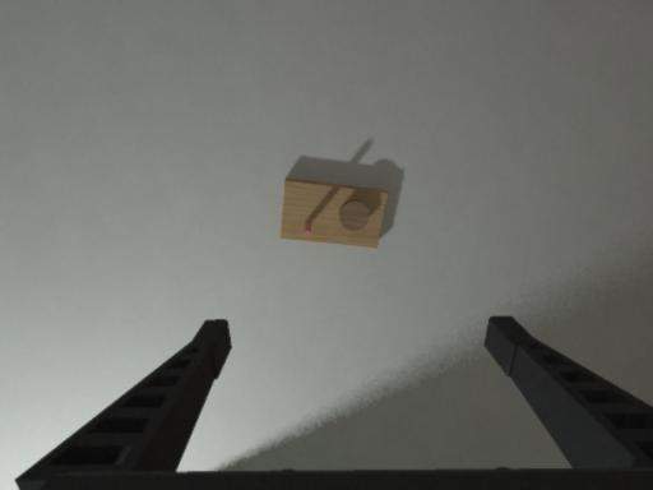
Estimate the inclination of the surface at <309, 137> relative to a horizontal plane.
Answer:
0°
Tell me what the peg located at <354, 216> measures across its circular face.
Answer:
23 mm
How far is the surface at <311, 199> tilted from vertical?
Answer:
90°
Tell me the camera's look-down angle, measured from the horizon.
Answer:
68°
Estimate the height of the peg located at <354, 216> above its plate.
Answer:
7 mm
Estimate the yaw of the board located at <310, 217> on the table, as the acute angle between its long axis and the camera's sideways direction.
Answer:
7°
